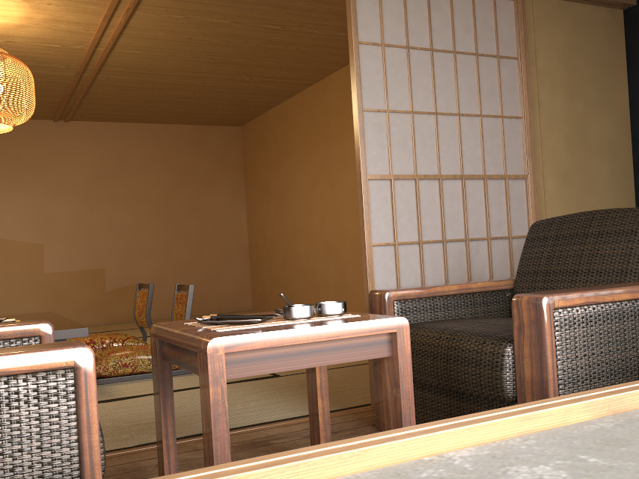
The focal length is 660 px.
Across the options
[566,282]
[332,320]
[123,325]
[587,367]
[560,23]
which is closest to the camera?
[332,320]

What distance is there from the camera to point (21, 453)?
1147mm

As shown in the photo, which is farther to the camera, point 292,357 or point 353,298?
point 353,298

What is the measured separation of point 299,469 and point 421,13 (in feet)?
13.1

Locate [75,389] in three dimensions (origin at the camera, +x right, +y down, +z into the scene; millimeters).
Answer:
(-450, 277, 1203)

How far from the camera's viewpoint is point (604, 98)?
3.68m

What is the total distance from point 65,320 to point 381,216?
223cm

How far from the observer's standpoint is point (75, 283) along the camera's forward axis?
7898mm

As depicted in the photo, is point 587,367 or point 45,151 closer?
point 587,367

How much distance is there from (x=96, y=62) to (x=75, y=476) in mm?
5219

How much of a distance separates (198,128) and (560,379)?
7.55 meters

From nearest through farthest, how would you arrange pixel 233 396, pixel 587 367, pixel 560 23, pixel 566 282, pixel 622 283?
pixel 587 367 < pixel 622 283 < pixel 566 282 < pixel 233 396 < pixel 560 23

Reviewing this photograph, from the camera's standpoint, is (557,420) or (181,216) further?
(181,216)

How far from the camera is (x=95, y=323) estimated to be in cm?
798

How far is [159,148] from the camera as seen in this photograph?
27.8ft

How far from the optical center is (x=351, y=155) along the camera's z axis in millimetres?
6461

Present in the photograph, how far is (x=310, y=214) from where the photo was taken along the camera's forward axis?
729 cm

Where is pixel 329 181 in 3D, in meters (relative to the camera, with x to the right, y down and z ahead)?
(0.10, -0.59, 6.87)

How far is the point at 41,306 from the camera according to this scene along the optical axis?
25.3 ft

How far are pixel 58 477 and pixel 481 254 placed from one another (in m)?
3.35

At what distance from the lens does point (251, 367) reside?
4.98ft

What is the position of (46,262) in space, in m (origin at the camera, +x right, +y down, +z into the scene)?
(-3.24, 0.27, 7.76)

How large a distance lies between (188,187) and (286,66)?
9.32 feet
